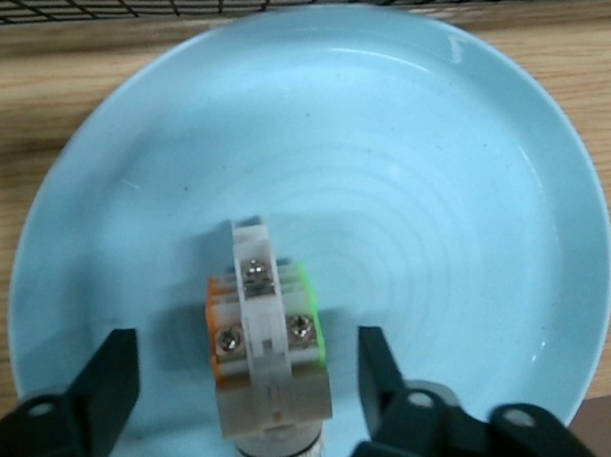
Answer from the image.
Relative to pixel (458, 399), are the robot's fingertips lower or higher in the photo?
higher

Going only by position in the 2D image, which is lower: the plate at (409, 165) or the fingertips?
the fingertips

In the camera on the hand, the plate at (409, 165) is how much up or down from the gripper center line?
5.9 centimetres up

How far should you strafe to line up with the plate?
5.2 centimetres right

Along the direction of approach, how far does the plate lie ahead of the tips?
0.6 centimetres

